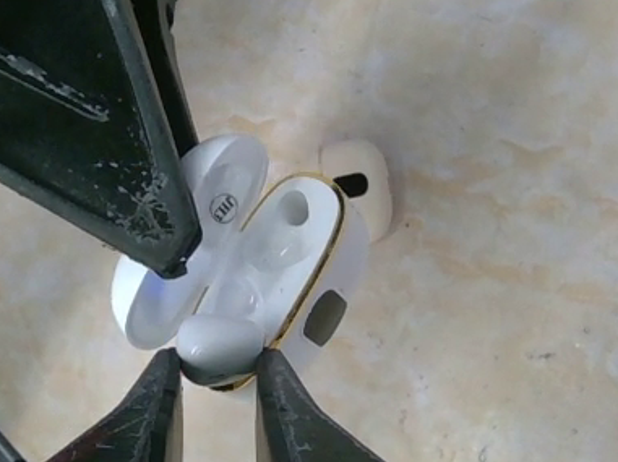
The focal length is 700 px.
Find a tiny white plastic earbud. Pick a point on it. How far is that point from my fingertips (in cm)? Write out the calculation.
Where the fingertips would meet: at (223, 362), depth ≈ 14.9 cm
Tiny white plastic earbud: at (219, 344), depth ≈ 14.6 cm
Forward = object depth − fingertip depth = 14.6 − 14.9 = -0.3 cm
Right of the fingertips ≈ -0.1 cm
Down from the fingertips ≈ -0.4 cm
Distance = √(forward² + right² + down²) = √((-0.3)² + (-0.1)² + (-0.4)²) = 0.5 cm
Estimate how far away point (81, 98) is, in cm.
14.9
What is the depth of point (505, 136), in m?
0.331
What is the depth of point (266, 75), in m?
0.400
